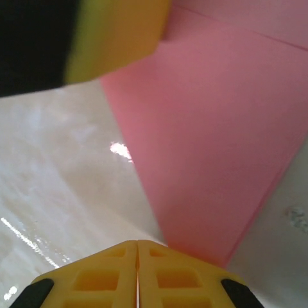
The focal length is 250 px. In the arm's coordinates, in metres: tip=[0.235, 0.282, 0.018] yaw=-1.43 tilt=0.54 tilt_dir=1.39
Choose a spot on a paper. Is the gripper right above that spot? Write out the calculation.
Paper: pixel (221, 142)
Going straight down, the gripper lands at: (150, 239)
Offset right in the image: about 0.024 m
Offset up in the image: about 0.043 m
Image right, in the arm's axes = (cos(yaw), sin(yaw)) = (cos(-1.43), sin(-1.43)) = (0.140, -0.990)
Image up, in the arm's axes = (-sin(yaw), cos(yaw)) = (0.990, 0.140)
Move = offset right * image right + offset up * image up = 0.024 * (0.140, -0.990) + 0.043 * (0.990, 0.140) = (0.046, -0.018) m
Goal = tip + move = (0.235, 0.282) + (0.046, -0.018) = (0.281, 0.264) m
Length of the move = sqrt(0.046^2 + (-0.018)^2) = 0.049 m
Lined up (within 0.02 m)? 0.049 >= 0.02, so no
